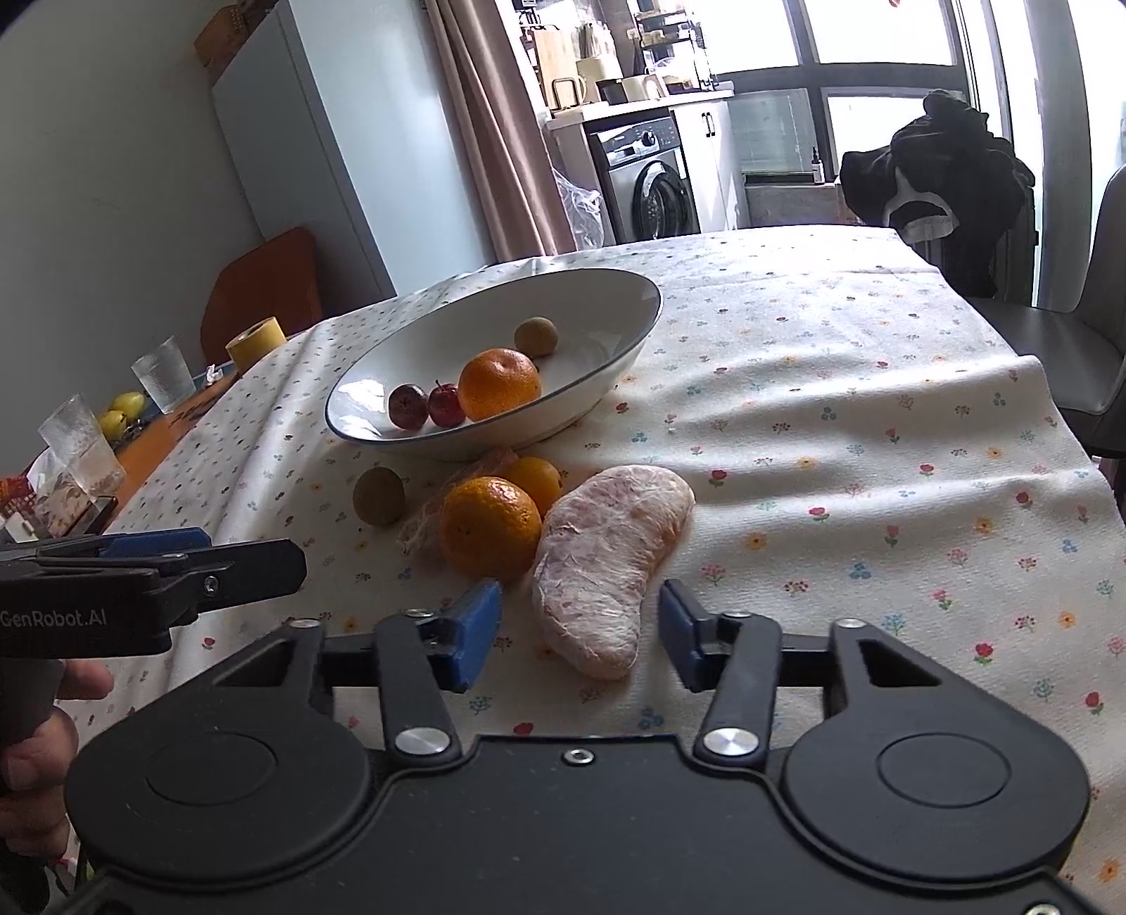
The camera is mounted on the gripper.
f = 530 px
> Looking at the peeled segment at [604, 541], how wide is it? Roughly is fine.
roughly 4 centimeters
